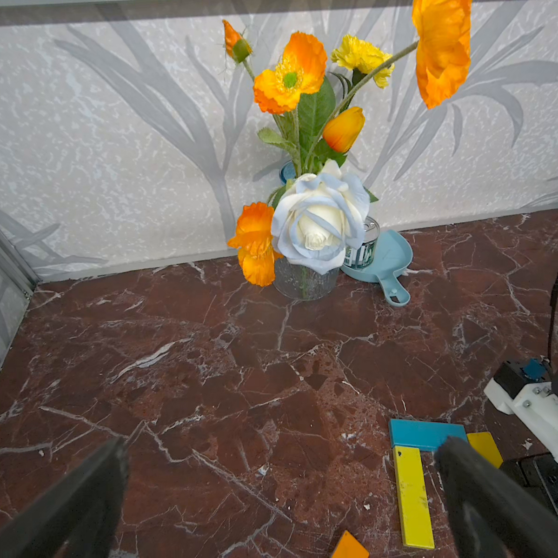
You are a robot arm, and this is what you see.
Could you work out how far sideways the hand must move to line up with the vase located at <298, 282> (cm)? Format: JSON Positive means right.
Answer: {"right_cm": 2.7}
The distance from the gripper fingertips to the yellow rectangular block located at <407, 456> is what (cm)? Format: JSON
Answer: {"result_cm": 34.6}
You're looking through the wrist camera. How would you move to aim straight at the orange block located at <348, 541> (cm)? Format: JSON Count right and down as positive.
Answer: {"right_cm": 6.7, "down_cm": 28.4}
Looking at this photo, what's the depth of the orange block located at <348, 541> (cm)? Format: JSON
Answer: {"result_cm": 32.1}
